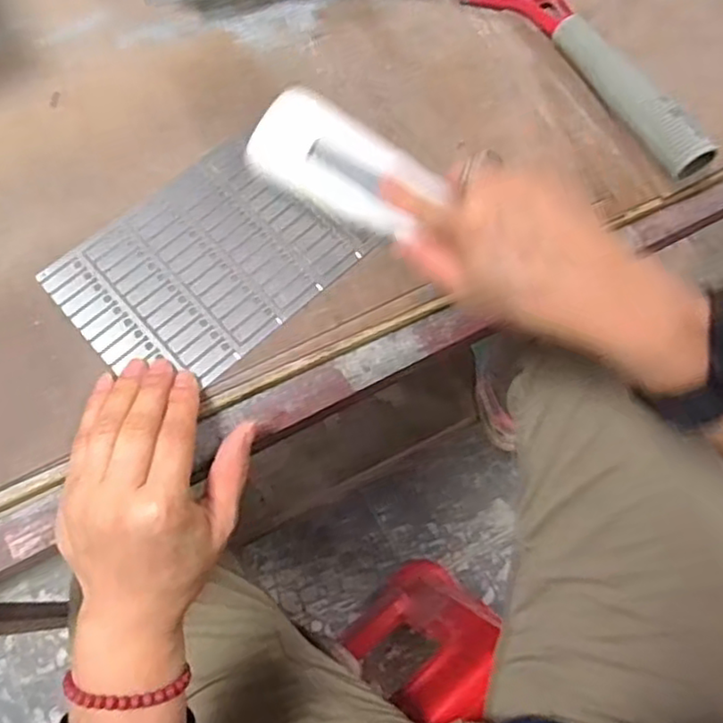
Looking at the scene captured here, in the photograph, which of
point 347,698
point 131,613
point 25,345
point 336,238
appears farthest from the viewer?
point 347,698

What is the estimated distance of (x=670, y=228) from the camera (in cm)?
45.7

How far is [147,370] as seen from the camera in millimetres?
363

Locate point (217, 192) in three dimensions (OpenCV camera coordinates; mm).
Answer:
(-94, -109, 412)

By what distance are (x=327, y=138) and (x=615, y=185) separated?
0.628 ft

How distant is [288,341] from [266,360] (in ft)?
0.06

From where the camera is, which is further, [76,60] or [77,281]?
[76,60]

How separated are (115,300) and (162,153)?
4.23 inches

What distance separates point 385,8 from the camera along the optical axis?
1.557ft

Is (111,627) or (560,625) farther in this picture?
(560,625)

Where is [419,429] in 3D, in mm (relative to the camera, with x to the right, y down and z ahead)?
(71, 89, 916)

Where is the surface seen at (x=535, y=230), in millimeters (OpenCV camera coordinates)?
(81, -64, 325)

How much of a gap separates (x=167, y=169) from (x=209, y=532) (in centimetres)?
22.9

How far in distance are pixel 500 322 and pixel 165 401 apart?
0.589ft

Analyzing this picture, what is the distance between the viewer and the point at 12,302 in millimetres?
374

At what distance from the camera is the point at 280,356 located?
387mm

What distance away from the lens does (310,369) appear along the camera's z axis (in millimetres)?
396

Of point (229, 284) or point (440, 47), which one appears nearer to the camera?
point (229, 284)

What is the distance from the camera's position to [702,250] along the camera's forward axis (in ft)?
3.53

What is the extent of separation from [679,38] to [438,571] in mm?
839

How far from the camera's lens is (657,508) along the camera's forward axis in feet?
1.49

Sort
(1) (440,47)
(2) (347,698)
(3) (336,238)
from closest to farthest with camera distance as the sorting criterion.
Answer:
1. (3) (336,238)
2. (1) (440,47)
3. (2) (347,698)

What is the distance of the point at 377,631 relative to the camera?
920mm
